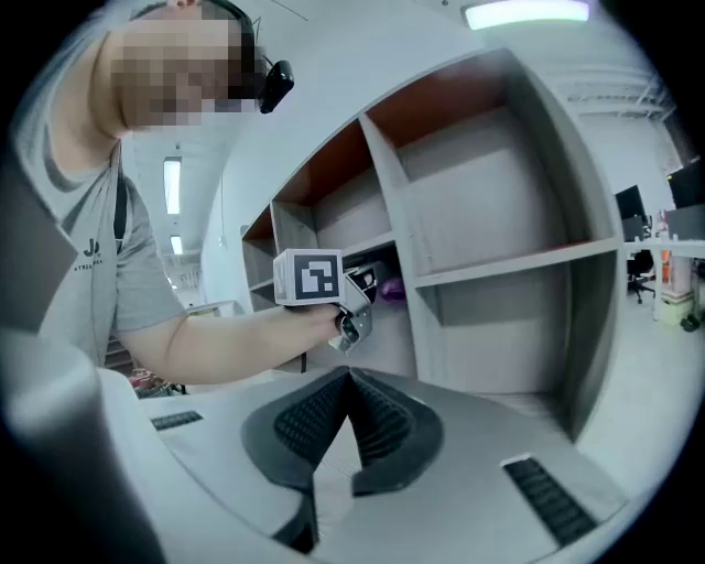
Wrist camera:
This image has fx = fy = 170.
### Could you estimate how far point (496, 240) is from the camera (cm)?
It's 22.5 cm away.

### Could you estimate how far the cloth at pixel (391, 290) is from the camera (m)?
Roughly 0.279 m from the viewpoint.

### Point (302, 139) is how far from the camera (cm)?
About 48.3 cm.

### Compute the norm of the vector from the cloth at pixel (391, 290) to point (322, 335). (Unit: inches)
roughly 5.3 in

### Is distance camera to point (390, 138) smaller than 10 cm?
No

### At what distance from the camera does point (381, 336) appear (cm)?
Maybe 40.1 cm.

